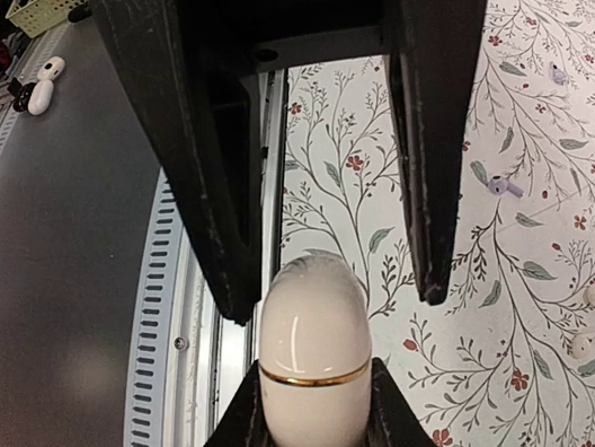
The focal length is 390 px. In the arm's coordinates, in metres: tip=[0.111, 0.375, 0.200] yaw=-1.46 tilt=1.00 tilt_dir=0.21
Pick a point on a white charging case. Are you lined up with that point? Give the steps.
White charging case: pixel (314, 353)
Spot straight below the gripper: (317, 373)
Offset right in the image ≈ 0.006 m
Offset up in the image ≈ 0.001 m
Image right, in the arm's axes = (cos(yaw), sin(yaw)) = (cos(-1.46), sin(-1.46)) = (0.111, -0.994)
Image up, in the arm's axes = (-sin(yaw), cos(yaw)) = (0.994, 0.111)
Move = offset right × image right + offset up × image up = 0.006 × (0.111, -0.994) + 0.001 × (0.994, 0.111) = (0.002, -0.006) m
Goal = tip + move = (0.111, 0.375) + (0.002, -0.006) = (0.113, 0.369) m
Distance to move = √(0.002² + (-0.006)²) = 0.006 m
Lined up (within 0.02 m)? 0.006 < 0.02, so yes
